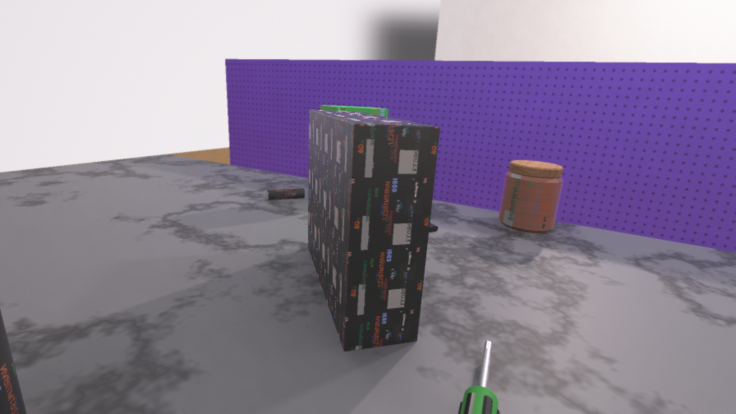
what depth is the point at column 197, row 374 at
approx. 10 inches
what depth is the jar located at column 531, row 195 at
approx. 21 inches
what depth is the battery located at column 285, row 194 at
approx. 26 inches
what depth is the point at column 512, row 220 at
approx. 22 inches
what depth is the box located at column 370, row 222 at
approx. 10 inches
